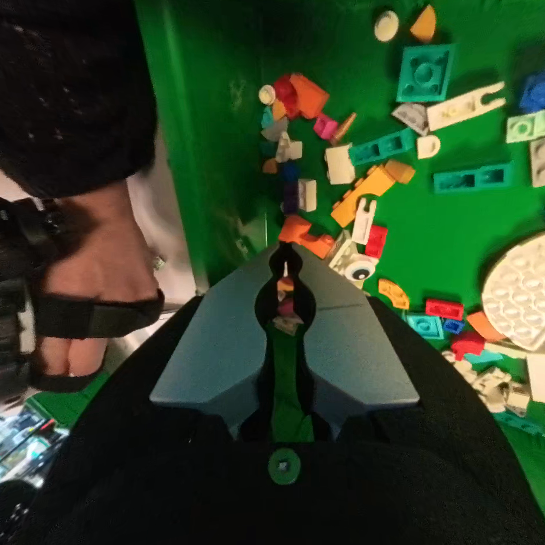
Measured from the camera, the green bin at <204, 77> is 105 millimeters away.
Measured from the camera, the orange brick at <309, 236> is 159 millimeters away.
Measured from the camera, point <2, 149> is 149 millimeters away.
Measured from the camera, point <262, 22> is 115 millimeters away.
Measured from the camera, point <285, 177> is 146 millimeters away.
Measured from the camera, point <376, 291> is 157 millimeters away.
